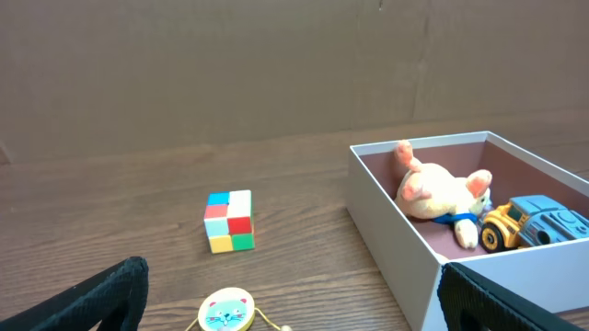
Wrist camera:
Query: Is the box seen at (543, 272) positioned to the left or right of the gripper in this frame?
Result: right
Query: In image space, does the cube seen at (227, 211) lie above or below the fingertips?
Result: above
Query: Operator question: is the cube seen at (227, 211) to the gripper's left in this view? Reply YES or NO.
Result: YES
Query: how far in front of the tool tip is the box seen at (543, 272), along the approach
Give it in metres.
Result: 0.095
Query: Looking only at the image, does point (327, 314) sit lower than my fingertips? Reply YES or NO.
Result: YES
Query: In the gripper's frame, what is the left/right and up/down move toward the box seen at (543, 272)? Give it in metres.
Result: 0.188 right, then 0.098 down
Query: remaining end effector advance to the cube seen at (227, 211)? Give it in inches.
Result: 7.8
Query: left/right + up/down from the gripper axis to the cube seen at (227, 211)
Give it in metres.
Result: 0.072 left, then 0.114 down
